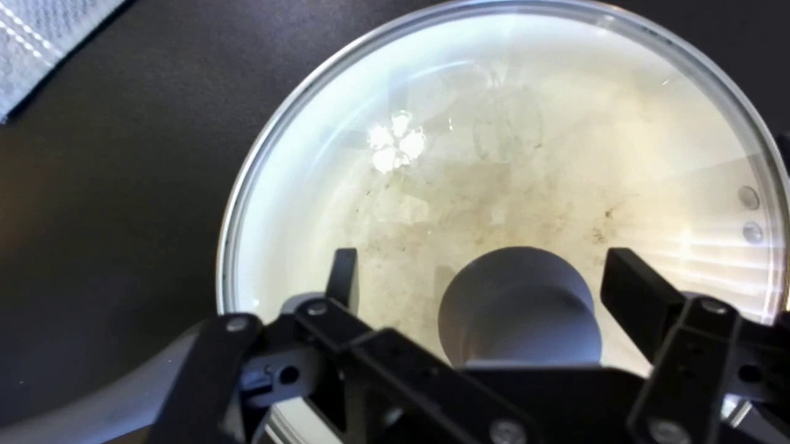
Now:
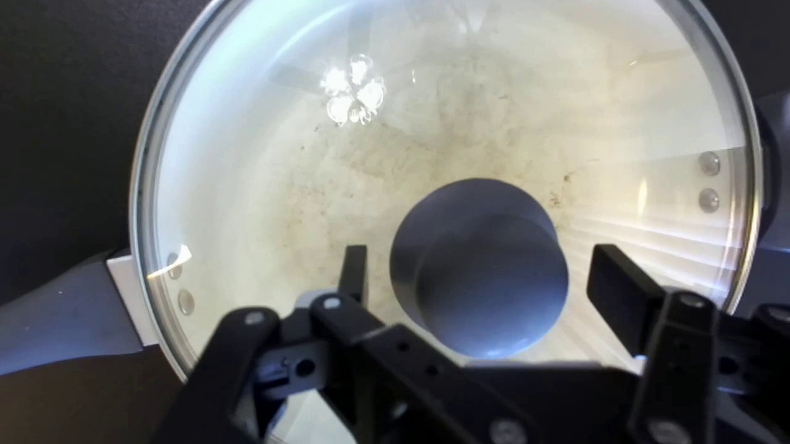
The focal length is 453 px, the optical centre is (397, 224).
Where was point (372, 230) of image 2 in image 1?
[425, 279]
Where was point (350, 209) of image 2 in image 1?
[403, 261]
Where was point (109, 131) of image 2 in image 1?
[192, 213]
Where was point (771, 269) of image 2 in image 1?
out of view
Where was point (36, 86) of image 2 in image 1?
[132, 183]
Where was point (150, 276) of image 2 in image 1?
hidden
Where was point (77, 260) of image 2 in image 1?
[174, 324]
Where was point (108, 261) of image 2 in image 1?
hidden
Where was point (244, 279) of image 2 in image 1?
hidden
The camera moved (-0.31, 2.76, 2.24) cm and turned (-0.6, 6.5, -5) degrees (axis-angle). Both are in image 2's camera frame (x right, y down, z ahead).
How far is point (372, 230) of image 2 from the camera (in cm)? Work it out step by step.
In image 1: (425, 279)
Lens distortion: small
With the camera's turn undone = (425, 279) rotated by (0.6, -6.5, 5) degrees = (369, 274)
Shift in y = 274 - 230 = 44 px
Pixels from centre = 274 - 224 = 50 px
Depth = (focal length · move down - pixels from centre · move ahead) / shift = (453 · 2.76 - 50 · 2.24) / 44 = (1250.28 - 112) / 44 = 1138.28 / 44 = 25.9 cm
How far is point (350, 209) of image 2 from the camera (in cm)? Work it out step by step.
In image 1: (403, 261)
Lens distortion: small
With the camera's turn undone = (403, 261) rotated by (0.6, -6.5, 5) degrees = (348, 255)
Shift in y = 255 - 209 = 46 px
Pixels from centre = 255 - 224 = 31 px
Depth = (focal length · move down - pixels from centre · move ahead) / shift = (453 · 2.76 - 31 · 2.24) / 46 = (1250.28 - 69.44) / 46 = 1180.84 / 46 = 25.7 cm
